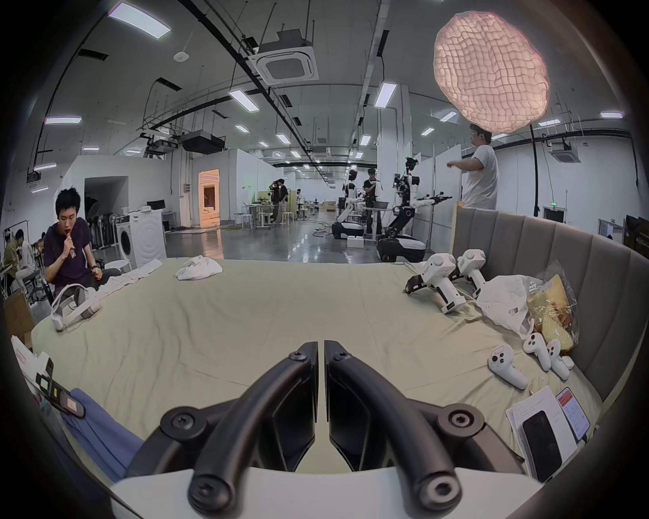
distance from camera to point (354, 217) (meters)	4.39
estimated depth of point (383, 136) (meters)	5.05
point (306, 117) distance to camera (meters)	6.02
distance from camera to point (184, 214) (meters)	5.94
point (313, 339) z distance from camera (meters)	0.45
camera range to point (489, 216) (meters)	0.65
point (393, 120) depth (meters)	4.81
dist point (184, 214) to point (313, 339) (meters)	7.89
